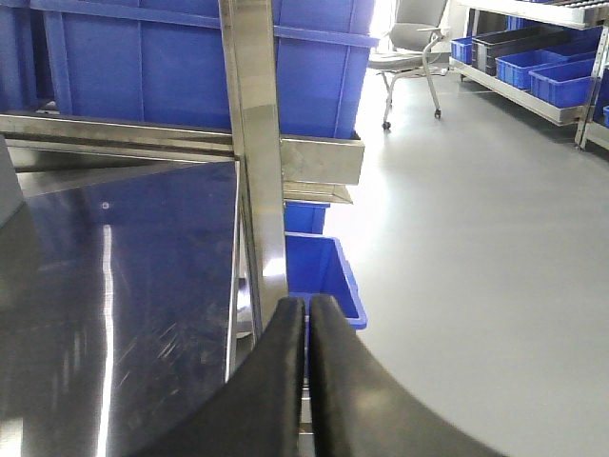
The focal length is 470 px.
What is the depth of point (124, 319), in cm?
34.9
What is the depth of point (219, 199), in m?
0.530
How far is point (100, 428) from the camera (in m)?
0.265
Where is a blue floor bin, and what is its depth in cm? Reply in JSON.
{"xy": [515, 67], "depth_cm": 321.9}
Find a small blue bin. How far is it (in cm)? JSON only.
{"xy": [563, 85], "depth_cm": 273.9}
